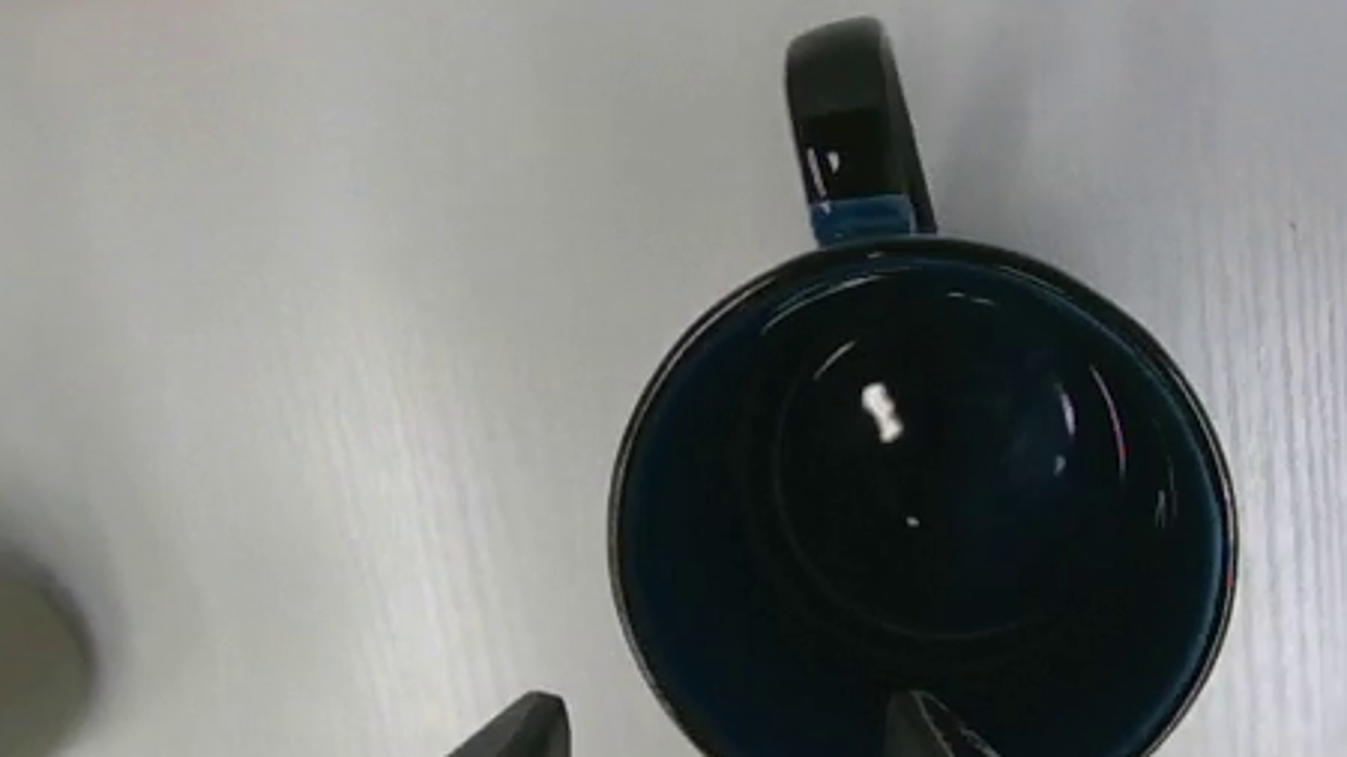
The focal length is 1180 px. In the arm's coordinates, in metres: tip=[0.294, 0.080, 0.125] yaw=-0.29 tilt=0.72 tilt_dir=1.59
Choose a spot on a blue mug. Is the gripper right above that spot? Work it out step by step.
Blue mug: pixel (851, 480)
Going straight down, the gripper lands at: (800, 619)
Gap right in the picture ≈ 0.007 m
Gap up in the picture ≈ 0.023 m
Picture right, in the arm's axes = (cos(yaw), sin(yaw)) = (cos(-0.29), sin(-0.29)) = (0.958, -0.286)
Picture up, in the arm's axes = (-sin(yaw), cos(yaw)) = (0.286, 0.958)
Move = gap right · picture right + gap up · picture up = 0.007 · (0.958, -0.286) + 0.023 · (0.286, 0.958) = (0.013, 0.020) m
Target = tip + move = (0.294, 0.080) + (0.013, 0.020) = (0.307, 0.100) m
Distance to move = √(0.013² + 0.020²) = 0.024 m
Lined up (within 0.02 m)? 0.024 ≥ 0.02, so no
